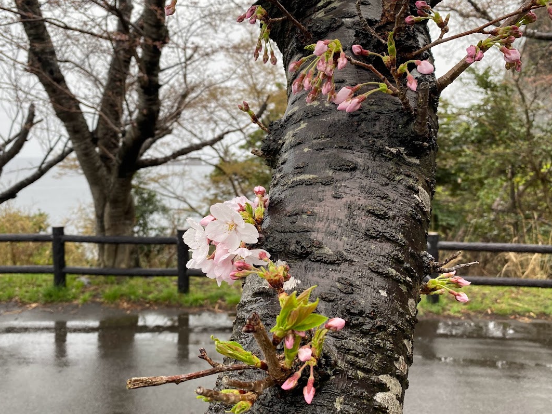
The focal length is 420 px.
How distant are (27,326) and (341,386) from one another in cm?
551

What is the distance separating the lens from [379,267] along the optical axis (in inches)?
25.9

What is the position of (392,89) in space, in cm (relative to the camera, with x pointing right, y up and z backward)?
(21, 21, -76)

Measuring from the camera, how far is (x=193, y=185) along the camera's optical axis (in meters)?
8.99

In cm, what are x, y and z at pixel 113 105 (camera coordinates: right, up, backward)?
(-247, 154, -631)

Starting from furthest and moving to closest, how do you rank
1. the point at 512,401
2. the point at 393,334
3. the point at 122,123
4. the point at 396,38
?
the point at 122,123 → the point at 512,401 → the point at 396,38 → the point at 393,334

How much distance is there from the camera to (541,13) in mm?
6186

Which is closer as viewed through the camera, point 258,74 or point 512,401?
point 512,401

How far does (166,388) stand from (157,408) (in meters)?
0.36

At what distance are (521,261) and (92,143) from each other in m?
7.13

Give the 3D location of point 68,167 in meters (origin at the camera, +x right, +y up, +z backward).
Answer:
(-4.19, 0.81, -8.37)

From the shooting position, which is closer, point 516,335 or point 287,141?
point 287,141

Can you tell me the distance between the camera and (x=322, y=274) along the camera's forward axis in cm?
64

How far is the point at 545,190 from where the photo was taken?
7.67 metres

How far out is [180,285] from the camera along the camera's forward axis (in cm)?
596

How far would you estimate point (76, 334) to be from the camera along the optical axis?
480cm

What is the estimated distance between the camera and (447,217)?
8.62 meters

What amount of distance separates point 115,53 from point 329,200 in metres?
5.92

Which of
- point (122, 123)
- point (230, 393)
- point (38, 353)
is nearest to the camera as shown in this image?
point (230, 393)

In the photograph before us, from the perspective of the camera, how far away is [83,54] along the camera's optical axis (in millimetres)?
6015

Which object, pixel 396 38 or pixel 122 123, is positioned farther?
pixel 122 123

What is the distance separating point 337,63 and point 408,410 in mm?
3405

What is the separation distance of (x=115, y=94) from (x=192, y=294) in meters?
3.15
